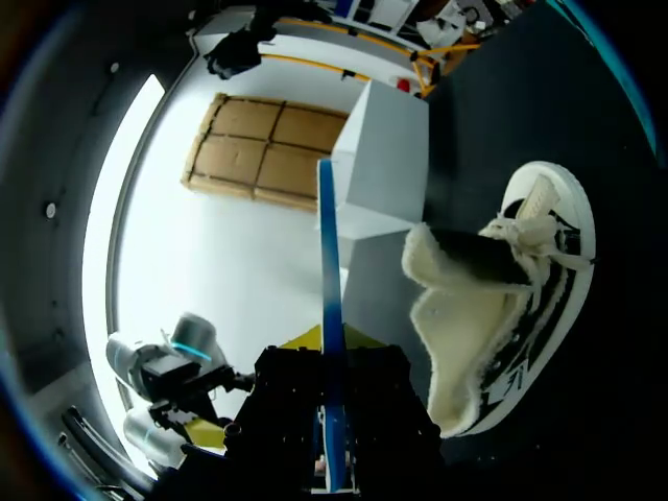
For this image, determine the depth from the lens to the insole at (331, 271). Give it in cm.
10.1 cm.

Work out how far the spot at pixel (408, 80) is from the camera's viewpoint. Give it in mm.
1608 mm.

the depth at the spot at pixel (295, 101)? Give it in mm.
1412 mm.

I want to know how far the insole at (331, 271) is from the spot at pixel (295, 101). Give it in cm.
175.6 cm.

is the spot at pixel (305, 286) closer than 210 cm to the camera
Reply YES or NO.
YES.

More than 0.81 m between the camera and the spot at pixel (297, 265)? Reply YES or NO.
YES.

